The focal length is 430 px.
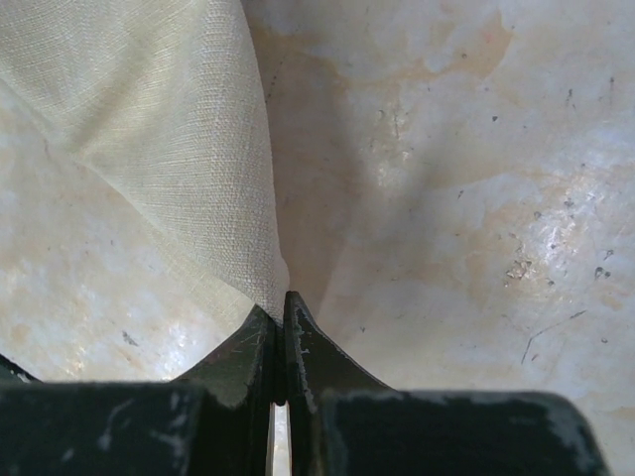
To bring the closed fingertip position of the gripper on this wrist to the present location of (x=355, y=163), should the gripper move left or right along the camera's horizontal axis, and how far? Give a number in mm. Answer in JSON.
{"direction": "right", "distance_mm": 27}

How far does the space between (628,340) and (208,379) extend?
157 mm

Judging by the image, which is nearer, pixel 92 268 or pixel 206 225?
pixel 206 225

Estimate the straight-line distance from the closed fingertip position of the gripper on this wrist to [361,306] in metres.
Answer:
0.054

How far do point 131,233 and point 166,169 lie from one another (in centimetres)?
8.4

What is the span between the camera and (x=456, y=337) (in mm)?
180

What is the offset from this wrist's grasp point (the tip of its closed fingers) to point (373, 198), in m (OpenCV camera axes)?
(0.035, -0.037, 0.028)

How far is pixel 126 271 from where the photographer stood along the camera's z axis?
0.232 m

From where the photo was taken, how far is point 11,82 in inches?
7.36

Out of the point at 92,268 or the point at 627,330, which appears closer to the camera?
the point at 627,330

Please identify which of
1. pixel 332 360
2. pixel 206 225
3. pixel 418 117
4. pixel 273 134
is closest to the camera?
pixel 332 360

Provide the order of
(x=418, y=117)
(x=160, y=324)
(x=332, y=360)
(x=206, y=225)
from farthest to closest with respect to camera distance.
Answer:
(x=160, y=324), (x=418, y=117), (x=206, y=225), (x=332, y=360)

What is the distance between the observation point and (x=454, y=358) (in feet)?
0.600

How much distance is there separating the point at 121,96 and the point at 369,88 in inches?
4.39

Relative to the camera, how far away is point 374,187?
17.5 centimetres

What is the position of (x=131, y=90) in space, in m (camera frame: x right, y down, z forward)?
(-0.083, -0.066, 0.187)

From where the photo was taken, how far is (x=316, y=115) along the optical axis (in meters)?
0.174

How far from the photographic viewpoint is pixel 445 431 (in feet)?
0.106

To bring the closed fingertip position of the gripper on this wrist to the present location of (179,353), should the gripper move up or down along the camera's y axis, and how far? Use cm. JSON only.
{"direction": "down", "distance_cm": 4.3}

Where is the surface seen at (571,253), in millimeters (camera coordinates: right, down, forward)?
(91, 6, 158)

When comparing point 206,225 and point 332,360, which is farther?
point 206,225

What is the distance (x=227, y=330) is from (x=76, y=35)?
0.153 meters

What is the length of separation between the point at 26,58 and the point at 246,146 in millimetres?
125

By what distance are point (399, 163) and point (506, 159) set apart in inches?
1.49

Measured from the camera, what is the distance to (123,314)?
24.2 centimetres

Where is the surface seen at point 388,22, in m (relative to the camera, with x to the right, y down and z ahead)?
(0.026, -0.078, 0.157)

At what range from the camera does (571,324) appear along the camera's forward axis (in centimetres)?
16.4
